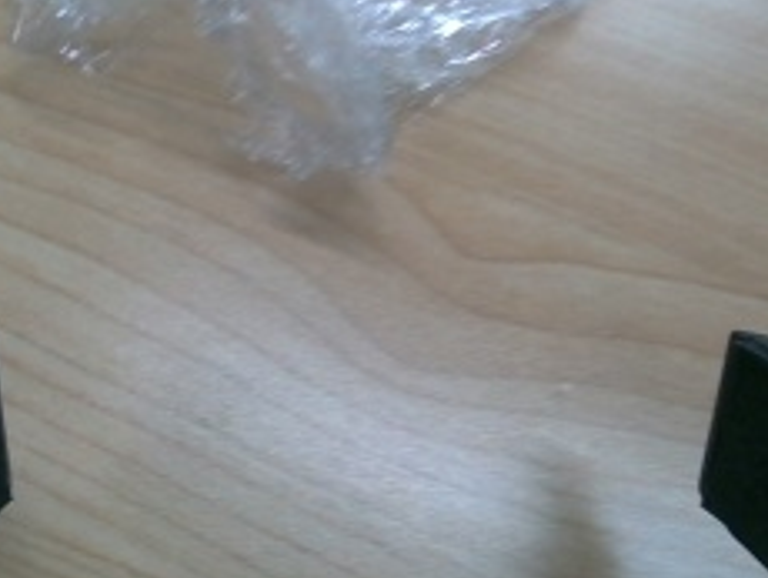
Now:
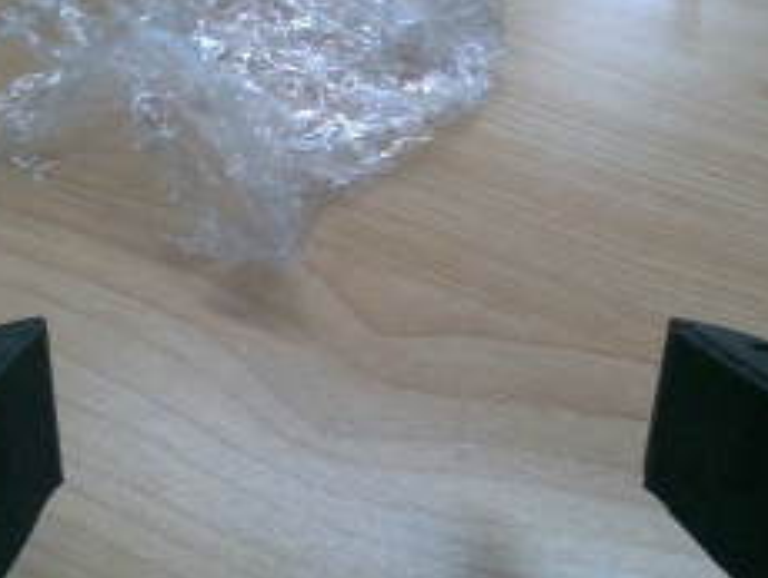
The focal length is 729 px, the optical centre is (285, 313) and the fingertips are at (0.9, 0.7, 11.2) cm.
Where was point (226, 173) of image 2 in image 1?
[301, 68]
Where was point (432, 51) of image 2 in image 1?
out of view
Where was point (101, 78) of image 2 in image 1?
out of view
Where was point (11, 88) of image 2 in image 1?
out of view
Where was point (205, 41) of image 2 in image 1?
out of view
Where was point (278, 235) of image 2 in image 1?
[361, 141]
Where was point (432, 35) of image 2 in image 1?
out of view
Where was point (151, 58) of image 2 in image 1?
out of view
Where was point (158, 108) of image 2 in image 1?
out of view
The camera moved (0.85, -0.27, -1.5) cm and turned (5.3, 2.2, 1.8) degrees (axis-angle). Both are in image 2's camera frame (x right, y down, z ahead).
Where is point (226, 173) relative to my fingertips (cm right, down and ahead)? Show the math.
In image 1: (301, 68)
Lens distortion: small
Corrected for the turn = (301, 68) rotated by (-5.3, -2.2, -1.8) degrees = (266, 141)
Shift in x = 266 - 226 = 40 px
Pixels from centre = 266 - 285 = -19 px
Depth = (focal length * move right - pixels from centre * move ahead) / shift = (729 * 0.85 - (-19) * (-1.5)) / 40 = (619.65 - 28.5) / 40 = 591.15 / 40 = 14.8 cm
Right of the camera = (x - centre x) * depth / focal length = (226 - 285) * 14.8 / 729 = -1.2 cm
Down from the camera = (y - centre y) * depth / focal length = (173 - 313) * 14.8 / 729 = -2.8 cm
Offset = (right, down, depth) - fingertips = (-1.2, -2.8, 14.8) - (0.9, 0.7, 11.2) = (-2.1, -3.5, 3.6) cm
Would closing now pinch that exact spot? no
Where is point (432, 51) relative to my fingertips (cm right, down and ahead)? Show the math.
In image 1: out of view, so can't triangulate
Depth by eye ≈ 18.0 cm
Right of the camera = (x - centre x) * depth / focal length = (432 - 285) * 18.0 / 729 = 3.6 cm
Down from the camera = (y - centre y) * depth / focal length = (51 - 313) * 18.0 / 729 = -6.5 cm
Offset = (right, down, depth) - fingertips = (3.6, -6.5, 18.0) - (0.9, 0.7, 11.2) = (2.7, -7.2, 6.8) cm
Would closing now pinch that exact spot? no
